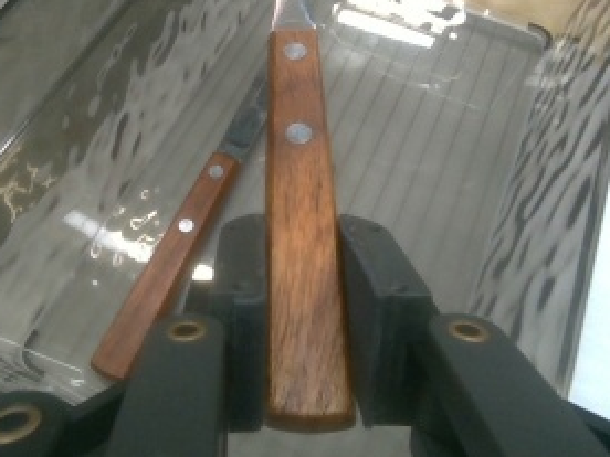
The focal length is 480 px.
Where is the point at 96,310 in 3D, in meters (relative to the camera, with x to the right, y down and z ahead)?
(-0.082, 0.032, 0.182)

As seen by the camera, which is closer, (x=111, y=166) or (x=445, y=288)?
(x=111, y=166)

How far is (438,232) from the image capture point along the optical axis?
8.36 inches

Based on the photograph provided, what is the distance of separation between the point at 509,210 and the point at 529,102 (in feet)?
0.242

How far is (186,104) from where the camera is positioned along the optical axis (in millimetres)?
222

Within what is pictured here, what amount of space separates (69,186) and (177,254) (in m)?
0.047

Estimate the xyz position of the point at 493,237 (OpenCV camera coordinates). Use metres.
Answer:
(0.079, 0.004, 0.212)

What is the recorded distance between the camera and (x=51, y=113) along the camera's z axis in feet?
0.446

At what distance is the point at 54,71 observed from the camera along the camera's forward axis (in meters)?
0.173

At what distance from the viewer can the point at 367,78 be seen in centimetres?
24.3

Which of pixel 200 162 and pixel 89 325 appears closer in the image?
pixel 89 325

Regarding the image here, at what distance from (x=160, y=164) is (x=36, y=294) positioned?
7.6cm

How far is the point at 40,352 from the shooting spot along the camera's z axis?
0.566 ft

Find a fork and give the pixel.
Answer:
(299,243)

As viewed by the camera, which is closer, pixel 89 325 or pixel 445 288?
pixel 89 325

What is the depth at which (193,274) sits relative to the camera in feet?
0.613

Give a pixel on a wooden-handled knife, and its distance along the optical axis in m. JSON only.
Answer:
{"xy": [171, 259], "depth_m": 0.181}

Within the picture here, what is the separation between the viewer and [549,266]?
0.474 ft

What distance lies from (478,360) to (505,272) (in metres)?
0.123
